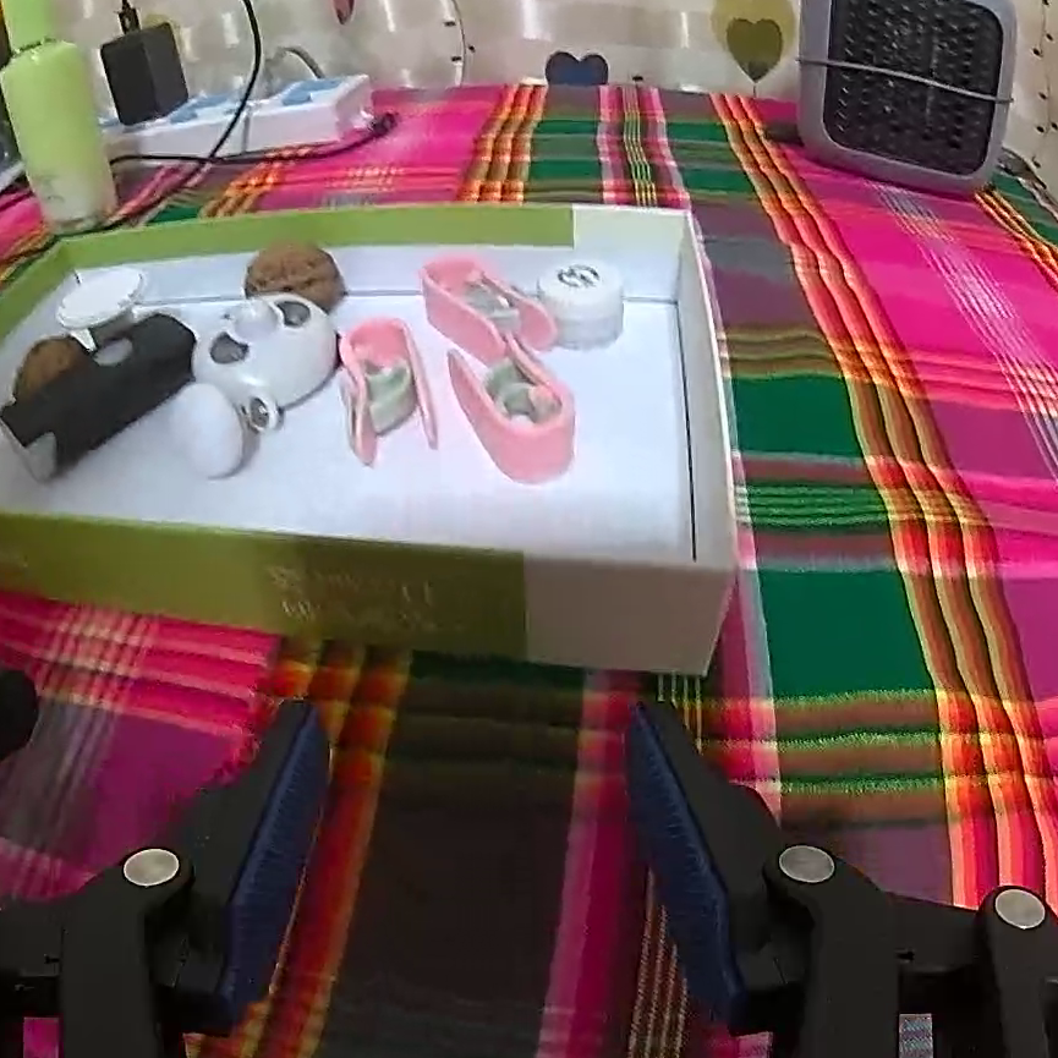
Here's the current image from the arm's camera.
- farther item, the pink clip at (477, 310) vs the green box at (322, 586): the pink clip
- farther object (the small white cap at (580, 294) | the grey heater at (905, 39)): the grey heater
